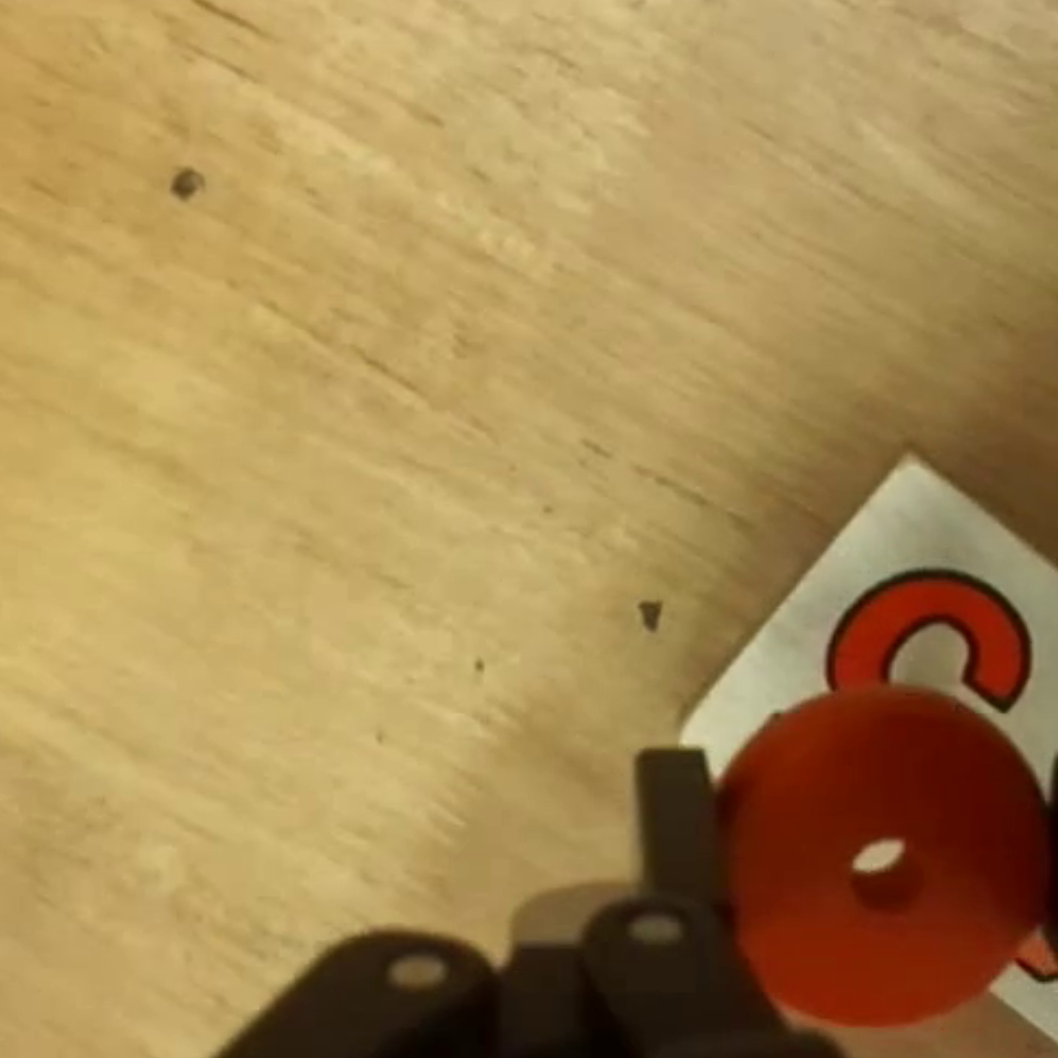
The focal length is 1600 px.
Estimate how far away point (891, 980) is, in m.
0.166
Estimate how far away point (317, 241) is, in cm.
23.3
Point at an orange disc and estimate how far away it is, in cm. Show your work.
Location: (878, 792)
Edges: (866, 689), (910, 1022)
Size in pixels = √((910 - 866)² + (1022 - 689)²) = 336 px
Actual size ≈ 3.5 cm
Distance = focal length · actual size / size in pixels = 1600 · 3.5 / 336 = 16.7 cm
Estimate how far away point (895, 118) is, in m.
0.218
